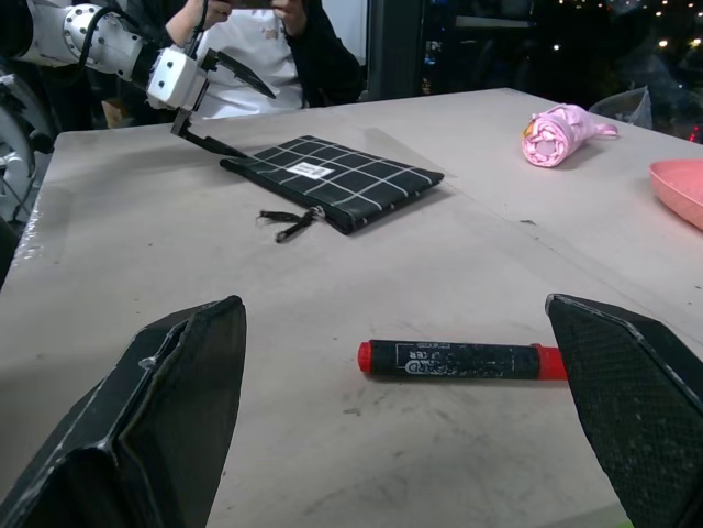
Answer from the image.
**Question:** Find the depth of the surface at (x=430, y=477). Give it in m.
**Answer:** I'd say 0.186 m.

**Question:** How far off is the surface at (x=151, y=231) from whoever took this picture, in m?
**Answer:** It's about 0.371 m away.

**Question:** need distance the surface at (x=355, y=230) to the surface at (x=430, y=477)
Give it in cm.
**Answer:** Roughly 21.6 cm in a straight line.

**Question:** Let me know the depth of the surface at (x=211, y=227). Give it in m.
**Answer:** The surface at (x=211, y=227) sits about 0.377 m away.

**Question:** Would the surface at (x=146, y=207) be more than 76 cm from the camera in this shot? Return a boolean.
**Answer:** False

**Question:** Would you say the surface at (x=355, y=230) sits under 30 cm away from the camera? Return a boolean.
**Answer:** False

